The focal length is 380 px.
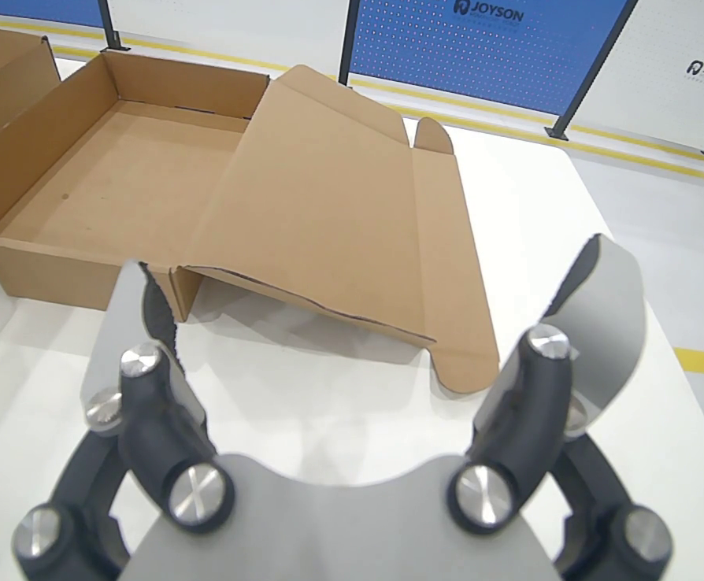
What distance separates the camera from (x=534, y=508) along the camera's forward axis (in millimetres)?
269

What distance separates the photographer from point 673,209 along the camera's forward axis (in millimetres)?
1990

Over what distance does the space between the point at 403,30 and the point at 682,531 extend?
241.3cm

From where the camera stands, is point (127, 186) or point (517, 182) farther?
point (517, 182)

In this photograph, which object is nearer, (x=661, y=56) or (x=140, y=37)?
(x=661, y=56)

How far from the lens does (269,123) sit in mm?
383

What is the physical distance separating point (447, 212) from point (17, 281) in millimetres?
410

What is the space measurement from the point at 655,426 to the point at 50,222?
1.866ft

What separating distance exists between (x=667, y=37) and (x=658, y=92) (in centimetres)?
34.0

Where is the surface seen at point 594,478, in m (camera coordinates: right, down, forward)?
(0.049, 0.038, 0.079)

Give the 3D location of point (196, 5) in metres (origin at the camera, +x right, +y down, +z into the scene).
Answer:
(-0.920, -1.674, 1.977)

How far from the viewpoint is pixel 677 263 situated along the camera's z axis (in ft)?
5.575

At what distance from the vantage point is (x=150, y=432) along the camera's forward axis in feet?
0.238

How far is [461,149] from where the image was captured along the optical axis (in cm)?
52.8

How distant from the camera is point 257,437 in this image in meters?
0.268

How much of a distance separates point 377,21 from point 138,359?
8.094 ft

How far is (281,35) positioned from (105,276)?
2394 mm

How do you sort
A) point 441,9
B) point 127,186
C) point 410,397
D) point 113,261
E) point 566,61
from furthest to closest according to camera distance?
point 566,61
point 441,9
point 127,186
point 410,397
point 113,261

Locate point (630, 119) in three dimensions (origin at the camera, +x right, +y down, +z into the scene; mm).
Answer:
(1804, -1091, 2257)

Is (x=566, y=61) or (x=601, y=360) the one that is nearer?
(x=601, y=360)

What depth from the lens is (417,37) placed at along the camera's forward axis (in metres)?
2.030

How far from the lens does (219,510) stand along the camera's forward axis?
59mm

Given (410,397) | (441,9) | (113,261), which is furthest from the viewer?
(441,9)
